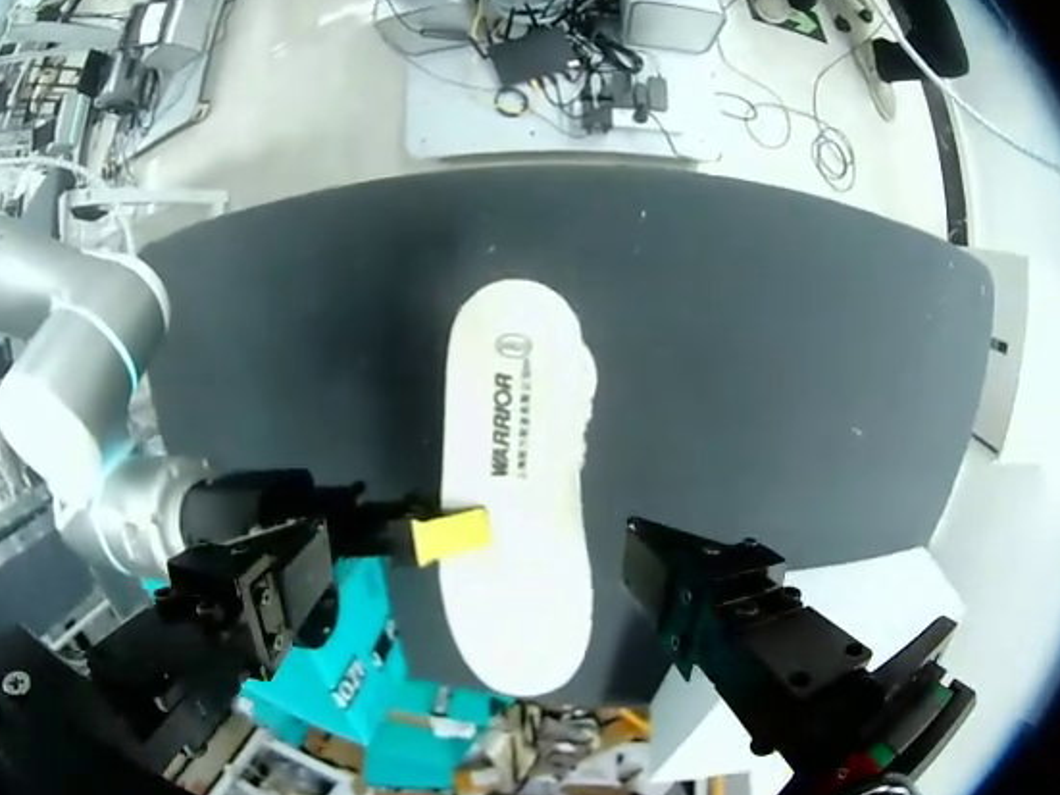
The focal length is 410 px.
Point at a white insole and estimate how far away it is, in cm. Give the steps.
Pixel: (520, 372)
Endpoints: (440, 487), (579, 489)
Size in pixels = sqrt((579 - 440)**2 + (489 - 487)**2) = 139 px
Actual size ~ 7.0 cm
Depth = focal length * actual size / size in pixels = 410 * 7.0 / 139 = 20.6 cm
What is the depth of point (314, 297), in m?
0.375
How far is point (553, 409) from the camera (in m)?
0.191
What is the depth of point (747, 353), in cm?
28.4
